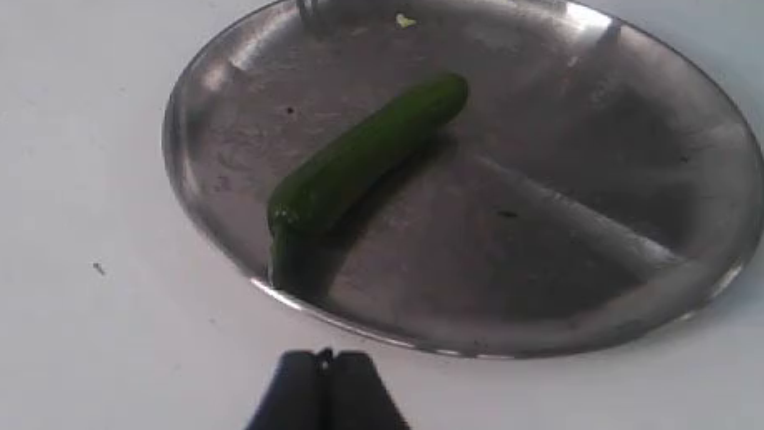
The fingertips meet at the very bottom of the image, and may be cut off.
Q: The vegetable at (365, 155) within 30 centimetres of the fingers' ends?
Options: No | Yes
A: Yes
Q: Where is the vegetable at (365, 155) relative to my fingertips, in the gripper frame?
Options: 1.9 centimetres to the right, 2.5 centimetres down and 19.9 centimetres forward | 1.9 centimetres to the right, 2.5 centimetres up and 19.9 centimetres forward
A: 1.9 centimetres to the right, 2.5 centimetres down and 19.9 centimetres forward
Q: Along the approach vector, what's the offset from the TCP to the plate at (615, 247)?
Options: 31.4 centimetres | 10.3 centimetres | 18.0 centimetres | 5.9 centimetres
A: 18.0 centimetres
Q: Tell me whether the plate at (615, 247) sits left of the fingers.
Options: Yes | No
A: No
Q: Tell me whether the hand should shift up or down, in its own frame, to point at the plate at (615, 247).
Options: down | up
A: down
